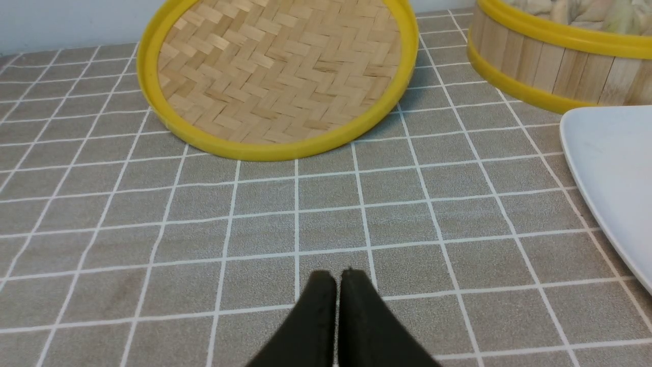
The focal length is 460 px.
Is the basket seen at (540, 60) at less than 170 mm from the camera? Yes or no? no
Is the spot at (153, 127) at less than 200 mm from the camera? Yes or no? no
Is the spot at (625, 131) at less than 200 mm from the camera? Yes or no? no
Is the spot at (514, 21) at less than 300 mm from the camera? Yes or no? no
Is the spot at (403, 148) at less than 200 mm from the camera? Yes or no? no
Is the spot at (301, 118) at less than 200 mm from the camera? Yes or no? no
